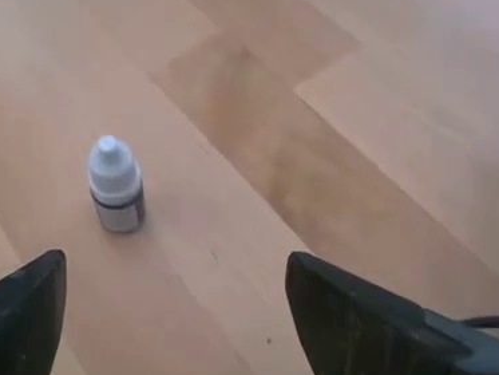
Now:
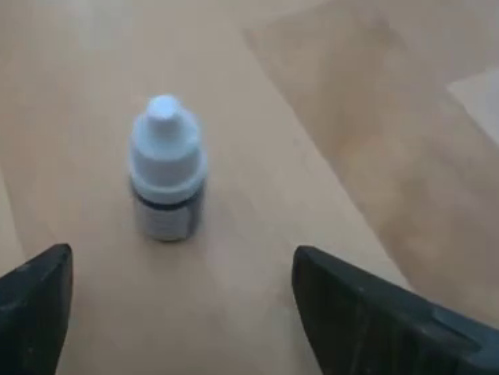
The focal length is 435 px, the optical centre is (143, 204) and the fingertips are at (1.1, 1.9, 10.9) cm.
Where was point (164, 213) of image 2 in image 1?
[119, 211]
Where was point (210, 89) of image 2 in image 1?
[131, 116]
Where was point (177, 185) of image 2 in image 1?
[124, 190]
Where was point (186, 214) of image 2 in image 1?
[135, 210]
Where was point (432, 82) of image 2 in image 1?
[284, 87]
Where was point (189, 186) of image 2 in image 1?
[133, 190]
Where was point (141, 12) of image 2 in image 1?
[66, 66]
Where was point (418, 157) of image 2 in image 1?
[283, 143]
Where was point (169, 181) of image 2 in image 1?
[118, 189]
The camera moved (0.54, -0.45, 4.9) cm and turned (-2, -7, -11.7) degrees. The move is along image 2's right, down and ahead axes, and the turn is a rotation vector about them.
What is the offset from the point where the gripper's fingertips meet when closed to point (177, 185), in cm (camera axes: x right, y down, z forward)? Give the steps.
Same point in image 1: (124, 190)
Lens distortion: small
With the camera's turn undone = (124, 190) rotated by (2, 7, 11.7) degrees = (182, 177)
Parallax in y = 177 − 185 = -8 px, too small to triangulate
Estimated depth ≈ 9.6 cm
Right of the camera = (x − centre x) × depth ÷ focal length = (177 − 143) × 9.6 ÷ 435 = 0.8 cm
Down from the camera = (y − centre y) × depth ÷ focal length = (185 − 204) × 9.6 ÷ 435 = -0.4 cm
From the fingertips = (right, down, depth) − fingertips = (0.8, -0.4, 9.6) − (1.1, 1.9, 10.9) = (-0.3, -2.3, -1.3) cm
If I closed now, would that point be between the fingertips? no
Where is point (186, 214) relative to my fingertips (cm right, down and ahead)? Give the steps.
Same point in image 1: (135, 210)
Lens distortion: small
With the camera's turn undone = (135, 210) rotated by (2, 7, 11.7) degrees = (188, 199)
Parallax in y = 199 − 214 = -15 px
Pixels from centre = 199 − 204 = -5 px
Depth = (focal length × move down − pixels from centre × move ahead) ÷ parallax = (435 × (-0.45) − (-5) × 4.9) ÷ (-15) = (-195.75 − (-24.5)) ÷ (-15) = -171.25 ÷ (-15) = 11.4 cm
Right of the camera = (x − centre x) × depth ÷ focal length = (186 − 143) × 11.4 ÷ 435 = 1.1 cm
Down from the camera = (y − centre y) × depth ÷ focal length = (214 − 204) × 11.4 ÷ 435 = 0.3 cm
From the fingertips = (right, down, depth) − fingertips = (1.1, 0.3, 11.4) − (1.1, 1.9, 10.9) = (0.0, -1.6, 0.5) cm
If I closed now, would that point be between the fingertips? maybe
